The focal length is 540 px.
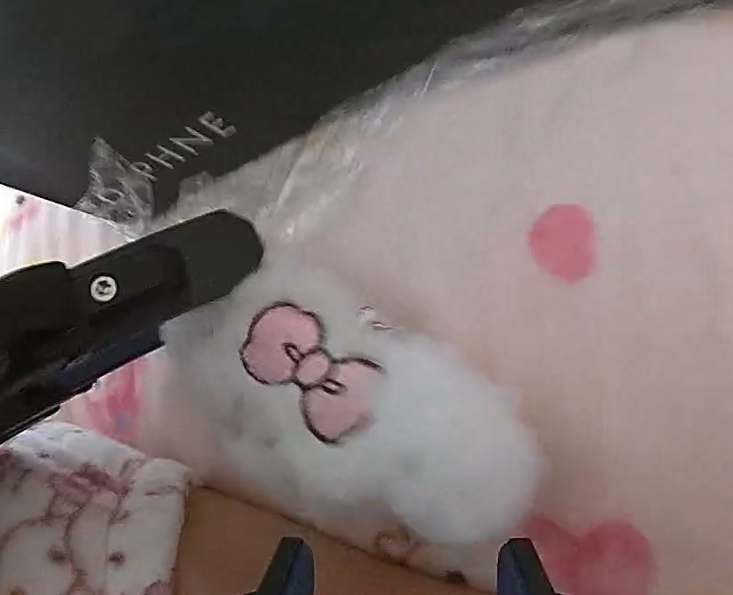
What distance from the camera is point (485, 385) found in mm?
132

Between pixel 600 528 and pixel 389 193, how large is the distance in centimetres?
10.8

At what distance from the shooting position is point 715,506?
103mm

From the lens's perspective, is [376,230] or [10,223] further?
[10,223]

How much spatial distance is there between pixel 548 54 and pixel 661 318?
0.077 metres

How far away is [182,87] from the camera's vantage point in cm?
16.5

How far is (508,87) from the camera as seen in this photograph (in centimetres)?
13.8

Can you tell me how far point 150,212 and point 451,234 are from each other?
14.3 cm

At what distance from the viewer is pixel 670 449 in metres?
0.109

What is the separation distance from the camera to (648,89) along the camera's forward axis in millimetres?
116

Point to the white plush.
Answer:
[377,426]

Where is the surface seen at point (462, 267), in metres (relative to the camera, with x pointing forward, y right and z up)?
(0.137, 0.024, 0.008)

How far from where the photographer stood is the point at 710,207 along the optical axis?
0.106 meters

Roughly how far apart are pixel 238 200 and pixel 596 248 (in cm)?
12.7

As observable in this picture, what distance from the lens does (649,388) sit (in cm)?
11.2

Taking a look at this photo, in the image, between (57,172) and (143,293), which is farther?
(57,172)

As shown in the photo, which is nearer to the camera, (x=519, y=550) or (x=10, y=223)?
(x=519, y=550)

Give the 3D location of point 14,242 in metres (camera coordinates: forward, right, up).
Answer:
(0.294, -0.225, 0.047)
